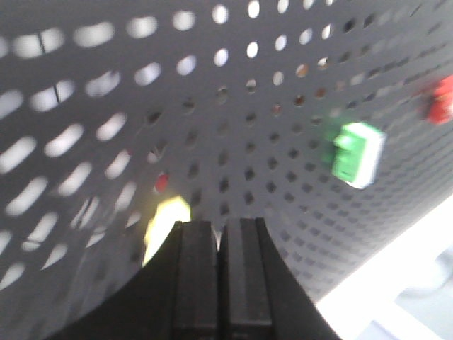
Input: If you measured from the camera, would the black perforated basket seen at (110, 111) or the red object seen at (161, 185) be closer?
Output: the black perforated basket
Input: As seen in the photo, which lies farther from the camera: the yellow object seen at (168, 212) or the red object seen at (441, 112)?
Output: the red object
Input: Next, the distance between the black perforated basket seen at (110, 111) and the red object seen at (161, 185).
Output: about 4.0 cm
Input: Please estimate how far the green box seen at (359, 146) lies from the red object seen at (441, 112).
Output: about 12.2 cm
